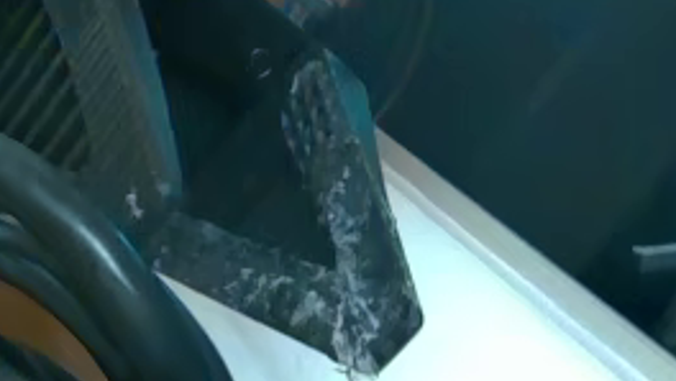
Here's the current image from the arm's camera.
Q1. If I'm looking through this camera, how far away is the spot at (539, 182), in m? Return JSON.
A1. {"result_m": 1.49}

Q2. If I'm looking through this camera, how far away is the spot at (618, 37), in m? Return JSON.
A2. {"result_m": 1.42}

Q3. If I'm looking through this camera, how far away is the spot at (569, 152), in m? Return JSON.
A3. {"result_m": 1.49}

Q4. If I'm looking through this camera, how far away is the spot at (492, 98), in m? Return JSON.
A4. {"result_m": 1.34}

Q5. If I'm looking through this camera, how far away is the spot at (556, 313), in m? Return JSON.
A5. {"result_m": 0.70}

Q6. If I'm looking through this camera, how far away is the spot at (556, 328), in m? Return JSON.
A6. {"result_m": 0.69}

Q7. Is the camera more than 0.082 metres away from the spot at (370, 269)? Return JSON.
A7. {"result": true}

